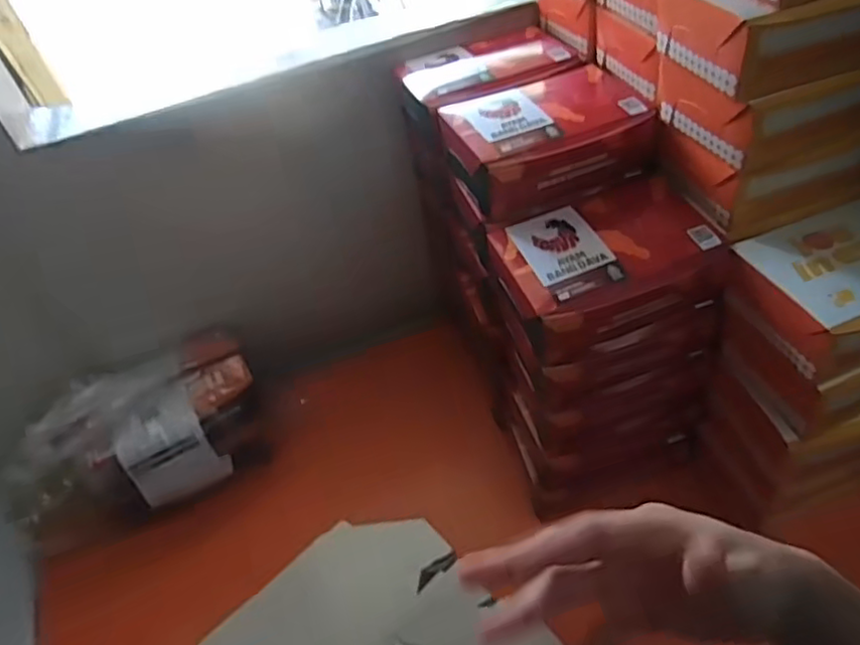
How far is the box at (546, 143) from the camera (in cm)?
62.1
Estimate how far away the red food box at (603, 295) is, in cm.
56.6
